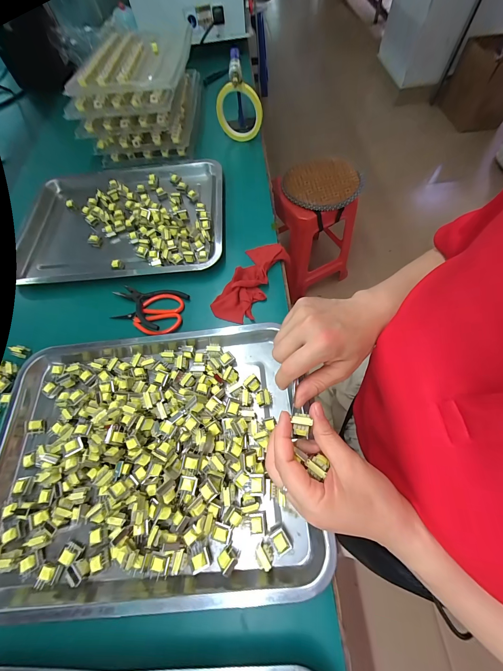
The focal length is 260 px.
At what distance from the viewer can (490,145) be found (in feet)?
4.98

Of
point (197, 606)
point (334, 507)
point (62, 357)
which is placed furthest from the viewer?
point (62, 357)

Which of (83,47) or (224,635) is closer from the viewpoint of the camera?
(224,635)

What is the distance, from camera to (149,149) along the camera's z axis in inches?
21.49

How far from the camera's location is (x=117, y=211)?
1.564ft

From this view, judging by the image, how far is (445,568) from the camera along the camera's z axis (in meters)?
0.19

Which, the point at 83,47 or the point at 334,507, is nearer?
the point at 334,507

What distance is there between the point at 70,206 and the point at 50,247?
0.09m

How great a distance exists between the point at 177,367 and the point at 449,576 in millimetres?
324

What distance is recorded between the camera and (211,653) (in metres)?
0.25

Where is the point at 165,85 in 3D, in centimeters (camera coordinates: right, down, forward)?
(-15.4, -44.6, 45.7)

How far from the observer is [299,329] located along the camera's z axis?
243 millimetres

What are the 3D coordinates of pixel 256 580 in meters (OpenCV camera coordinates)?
(0.005, 0.240, 0.250)

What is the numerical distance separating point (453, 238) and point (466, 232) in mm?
17

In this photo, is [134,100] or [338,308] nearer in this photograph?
[338,308]

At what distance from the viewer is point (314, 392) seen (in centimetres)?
24.2

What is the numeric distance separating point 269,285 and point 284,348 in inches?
7.06

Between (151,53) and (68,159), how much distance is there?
0.54m

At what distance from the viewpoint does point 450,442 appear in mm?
176

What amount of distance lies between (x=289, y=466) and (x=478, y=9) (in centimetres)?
228.1

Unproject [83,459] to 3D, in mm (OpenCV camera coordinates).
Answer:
(-189, 139, 287)

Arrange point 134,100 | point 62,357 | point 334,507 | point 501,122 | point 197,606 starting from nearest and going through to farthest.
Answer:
point 334,507 → point 197,606 → point 62,357 → point 134,100 → point 501,122

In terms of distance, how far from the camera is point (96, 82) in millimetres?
454
